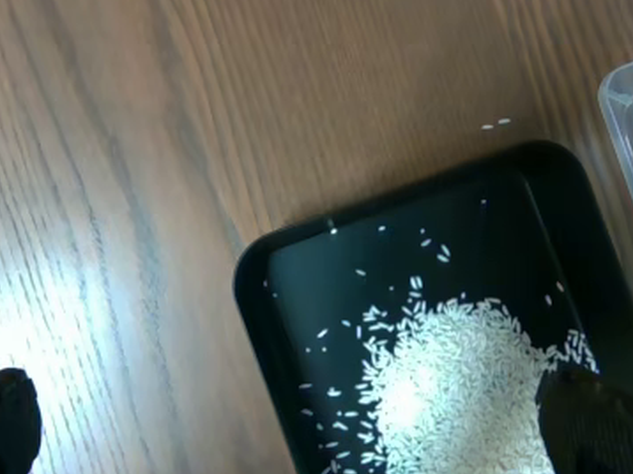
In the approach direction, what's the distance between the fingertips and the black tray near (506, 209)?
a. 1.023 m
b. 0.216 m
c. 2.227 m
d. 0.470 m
b.
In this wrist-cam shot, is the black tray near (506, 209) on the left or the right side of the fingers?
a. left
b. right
b.
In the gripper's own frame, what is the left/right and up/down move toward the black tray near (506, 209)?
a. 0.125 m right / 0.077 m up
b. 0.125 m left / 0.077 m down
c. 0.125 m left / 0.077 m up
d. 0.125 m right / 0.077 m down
d.
